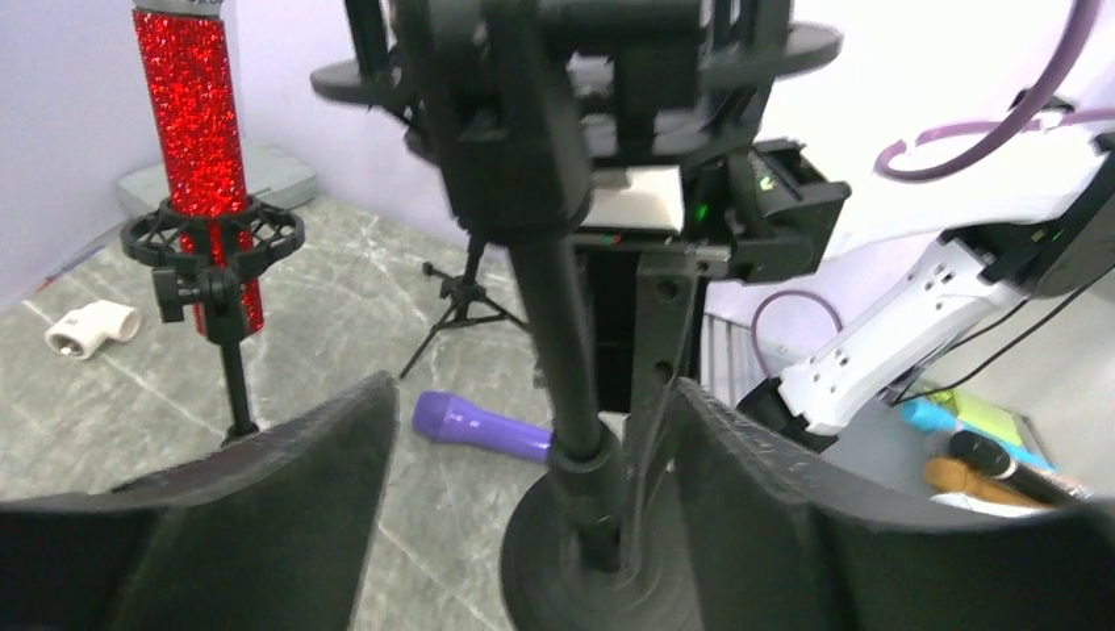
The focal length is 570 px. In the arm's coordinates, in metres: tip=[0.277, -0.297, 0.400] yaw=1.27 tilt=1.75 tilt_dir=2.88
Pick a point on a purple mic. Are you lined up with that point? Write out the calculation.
Purple mic: at (451, 421)
Where the gripper would land if it went straight down: (532, 385)
Offset right in the picture: about -0.013 m
Offset up in the picture: about 0.252 m, after correcting for the viewing angle (in raw pixels, the point is below the landing spot)
Picture right, in the arm's axes = (cos(yaw), sin(yaw)) = (cos(1.27), sin(1.27)) = (0.296, 0.955)
Picture up, in the arm's axes = (-sin(yaw), cos(yaw)) = (-0.955, 0.296)
Move = offset right * picture right + offset up * picture up = -0.013 * (0.296, 0.955) + 0.252 * (-0.955, 0.296) = (-0.245, 0.062) m
Target = tip + move = (0.277, -0.297) + (-0.245, 0.062) = (0.032, -0.235) m
Distance to move = sqrt((-0.245)^2 + 0.062^2) = 0.253 m
Lined up (within 0.02 m)? 0.253 >= 0.02, so no
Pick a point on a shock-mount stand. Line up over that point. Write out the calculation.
Shock-mount stand: at (199, 283)
Where the gripper would land if it went straight down: (532, 385)
Offset right in the picture: about -0.146 m
Offset up in the picture: about 0.111 m
Picture right, in the arm's axes = (cos(yaw), sin(yaw)) = (cos(1.27), sin(1.27)) = (0.296, 0.955)
Picture up, in the arm's axes = (-sin(yaw), cos(yaw)) = (-0.955, 0.296)
Move = offset right * picture right + offset up * picture up = -0.146 * (0.296, 0.955) + 0.111 * (-0.955, 0.296) = (-0.149, -0.107) m
Target = tip + move = (0.277, -0.297) + (-0.149, -0.107) = (0.128, -0.404) m
Distance to move = sqrt((-0.149)^2 + (-0.107)^2) = 0.183 m
Lined up before moving (within 0.02 m)? 0.183 >= 0.02, so no
